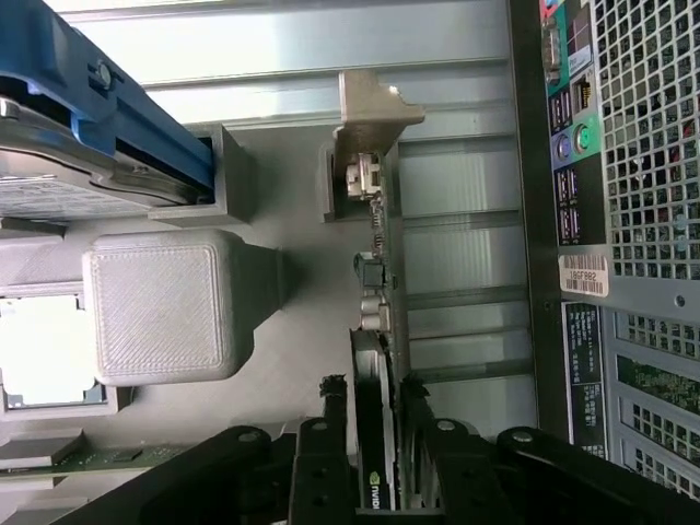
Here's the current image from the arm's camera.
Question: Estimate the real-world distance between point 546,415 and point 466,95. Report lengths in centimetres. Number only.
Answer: 16.8

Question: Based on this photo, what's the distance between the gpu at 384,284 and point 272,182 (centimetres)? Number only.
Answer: 9.5

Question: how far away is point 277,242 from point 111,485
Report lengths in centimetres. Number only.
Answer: 15.1

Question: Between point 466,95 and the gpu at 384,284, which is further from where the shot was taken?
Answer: point 466,95

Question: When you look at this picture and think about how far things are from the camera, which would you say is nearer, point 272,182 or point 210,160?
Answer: point 210,160

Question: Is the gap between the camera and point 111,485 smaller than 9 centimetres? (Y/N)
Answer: N

